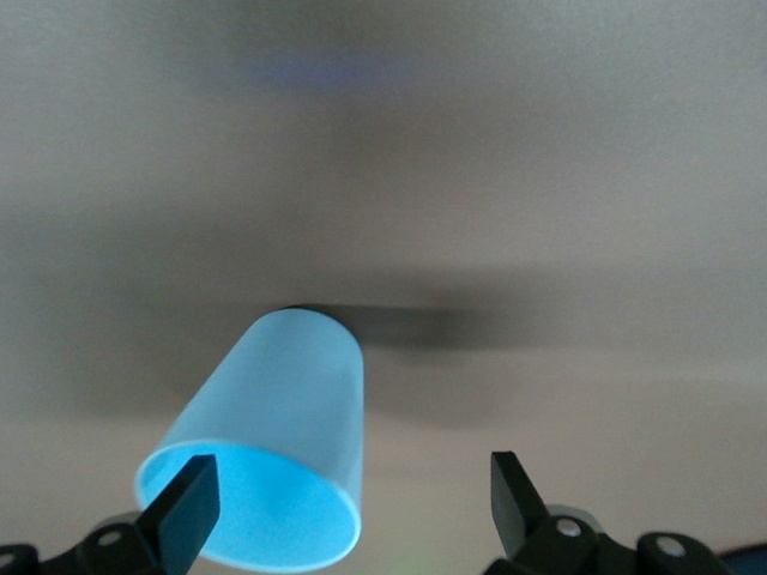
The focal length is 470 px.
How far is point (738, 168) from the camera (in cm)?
15.8
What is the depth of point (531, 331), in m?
0.205
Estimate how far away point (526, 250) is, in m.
0.183
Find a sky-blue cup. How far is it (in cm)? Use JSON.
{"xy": [276, 412], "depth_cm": 15.2}
